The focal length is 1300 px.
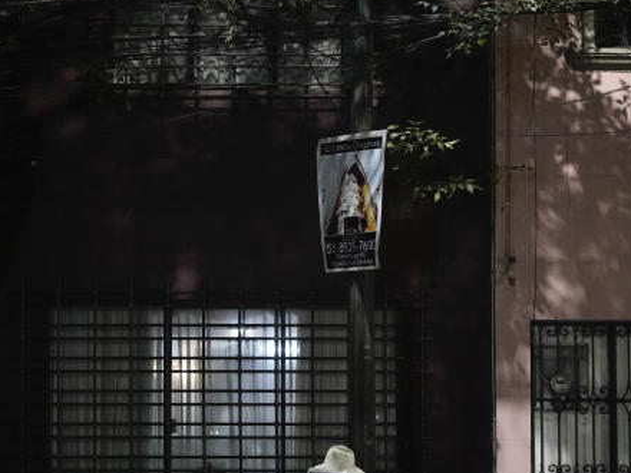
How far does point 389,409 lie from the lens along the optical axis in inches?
461

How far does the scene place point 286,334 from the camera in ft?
38.7

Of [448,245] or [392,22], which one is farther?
[448,245]

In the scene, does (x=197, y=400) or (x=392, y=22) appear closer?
(x=392, y=22)

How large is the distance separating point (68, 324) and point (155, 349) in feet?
2.66

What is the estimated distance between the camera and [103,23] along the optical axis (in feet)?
39.2

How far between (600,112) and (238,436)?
14.4ft

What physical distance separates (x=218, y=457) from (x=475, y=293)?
274 cm

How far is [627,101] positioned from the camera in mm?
11789

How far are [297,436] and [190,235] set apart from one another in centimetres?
206

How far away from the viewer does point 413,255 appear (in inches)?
463

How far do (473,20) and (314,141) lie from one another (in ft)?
6.55

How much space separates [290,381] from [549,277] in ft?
8.27

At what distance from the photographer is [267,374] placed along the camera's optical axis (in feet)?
38.7

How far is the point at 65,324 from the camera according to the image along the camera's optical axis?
465 inches

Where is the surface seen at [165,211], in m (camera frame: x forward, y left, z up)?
(11.89, 1.35, 0.22)

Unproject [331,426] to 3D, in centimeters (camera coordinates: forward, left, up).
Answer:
(1171, -15, -172)

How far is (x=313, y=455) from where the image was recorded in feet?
38.2

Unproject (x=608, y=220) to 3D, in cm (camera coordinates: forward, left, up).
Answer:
(1168, -264, 15)

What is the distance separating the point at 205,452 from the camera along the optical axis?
460 inches
